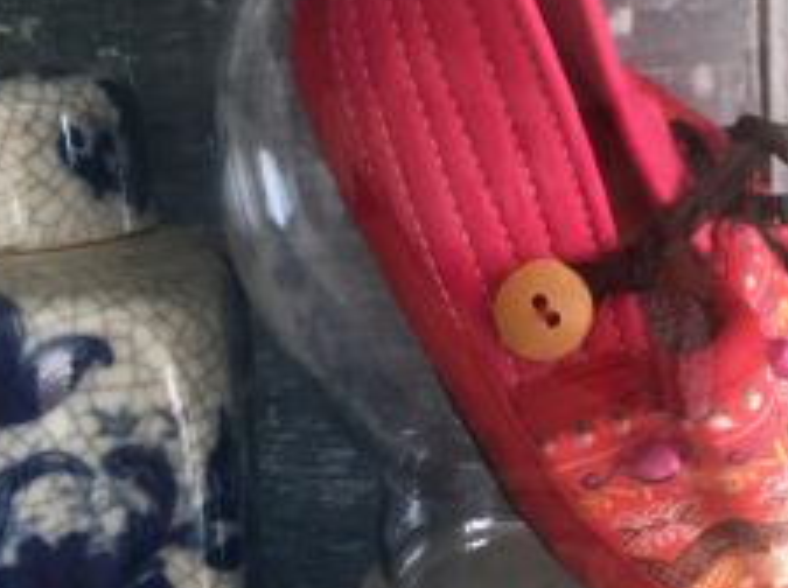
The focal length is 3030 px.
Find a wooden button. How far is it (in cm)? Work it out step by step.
Position in the image: (544, 309)
Edges: (527, 358), (562, 260)
Apparent size = sqrt((562 - 527)^2 + (358 - 260)^2) = 104 px
Physical size: about 1.3 cm
Depth = focal length * physical size / apparent size = 3030 * 1.3 / 104 = 37.9 cm
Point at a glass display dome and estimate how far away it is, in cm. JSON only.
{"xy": [663, 166], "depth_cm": 40.8}
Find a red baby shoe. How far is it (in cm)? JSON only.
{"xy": [600, 271], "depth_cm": 39.7}
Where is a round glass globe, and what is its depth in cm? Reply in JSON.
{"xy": [726, 5], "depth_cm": 48.6}
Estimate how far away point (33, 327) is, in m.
0.411
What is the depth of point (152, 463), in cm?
42.0
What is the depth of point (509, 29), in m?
0.387
